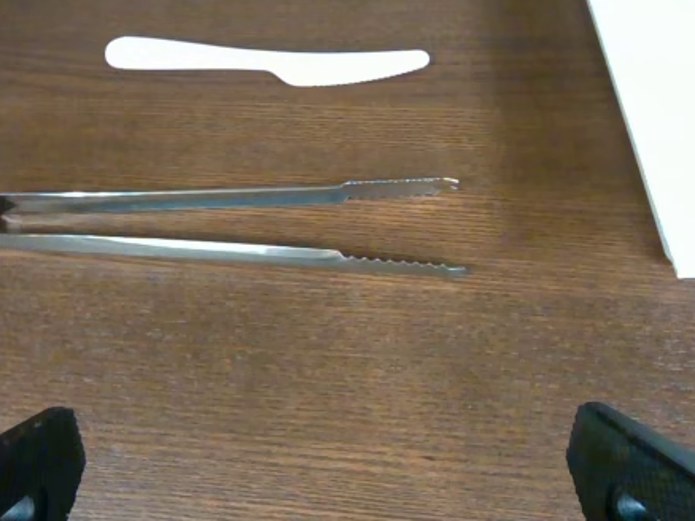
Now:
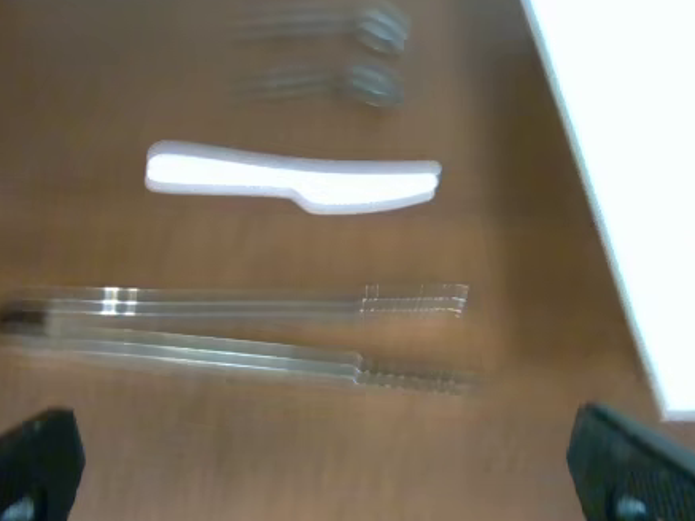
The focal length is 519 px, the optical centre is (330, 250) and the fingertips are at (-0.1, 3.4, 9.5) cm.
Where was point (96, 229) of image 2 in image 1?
[53, 115]
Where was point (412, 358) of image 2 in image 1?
[400, 246]
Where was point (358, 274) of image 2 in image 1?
[342, 154]
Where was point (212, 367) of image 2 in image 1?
[186, 257]
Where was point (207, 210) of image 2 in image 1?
[176, 86]
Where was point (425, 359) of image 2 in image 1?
[414, 246]
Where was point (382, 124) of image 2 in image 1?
out of view
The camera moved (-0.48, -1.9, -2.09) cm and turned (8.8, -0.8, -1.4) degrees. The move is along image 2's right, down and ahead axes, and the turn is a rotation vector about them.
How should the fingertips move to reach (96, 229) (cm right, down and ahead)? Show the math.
Match in image 1: (53, 115)
Lens distortion: small
Corrected for the turn = (53, 115) rotated by (-8.8, 0.8, 1.4) degrees = (72, 192)
Shift in y = 192 - 229 = -37 px
Pixels from centre = 192 - 250 = -58 px
Depth = (focal length · move down - pixels from centre · move ahead) / shift = (519 · (-1.9) - (-58) · (-2.09)) / (-37) = (-986.1 - 121.22) / (-37) = -1107.32 / (-37) = 29.9 cm
Right of the camera = (x - centre x) · depth / focal length = (96 - 330) · 29.9 / 519 = -13.5 cm
Down from the camera = (y - centre y) · depth / focal length = (229 - 250) · 29.9 / 519 = -1.2 cm
From the fingertips = (right, down, depth) - fingertips = (-13.5, -1.2, 29.9) - (-0.1, 3.4, 9.5) = (-13.4, -4.6, 20.4) cm
If I closed now, would that point be between the fingertips? no
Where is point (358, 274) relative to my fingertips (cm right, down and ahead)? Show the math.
Match in image 1: (342, 154)
Lens distortion: small
Corrected for the turn = (342, 154) rotated by (-8.8, 0.8, 1.4) degrees = (350, 235)
Shift in y = 235 - 274 = -39 px
Pixels from centre = 235 - 250 = -15 px
Depth = (focal length · move down - pixels from centre · move ahead) / shift = (519 · (-1.9) - (-15) · (-2.09)) / (-39) = (-986.1 - 31.35) / (-39) = -1017.45 / (-39) = 26.1 cm
Right of the camera = (x - centre x) · depth / focal length = (358 - 330) · 26.1 / 519 = 1.4 cm
Down from the camera = (y - centre y) · depth / focal length = (274 - 250) · 26.1 / 519 = 1.2 cm
From the fingertips = (right, down, depth) - fingertips = (1.4, 1.2, 26.1) - (-0.1, 3.4, 9.5) = (1.5, -2.2, 16.6) cm
If I closed now, would that point be between the fingertips? no
